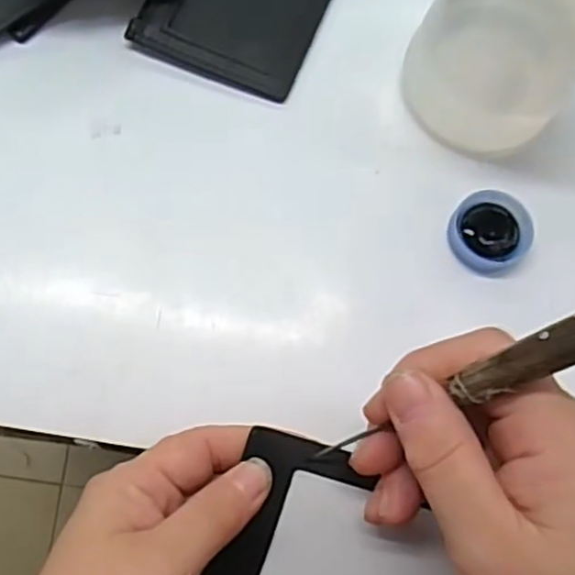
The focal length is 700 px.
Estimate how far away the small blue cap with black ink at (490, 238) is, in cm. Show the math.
Edges: (446, 233), (534, 233)
True size ~ 3.5 cm
Size in the image = 534 - 446 = 88 px
Depth = focal length * true size / size in the image = 700 * 3.5 / 88 = 27.8 cm
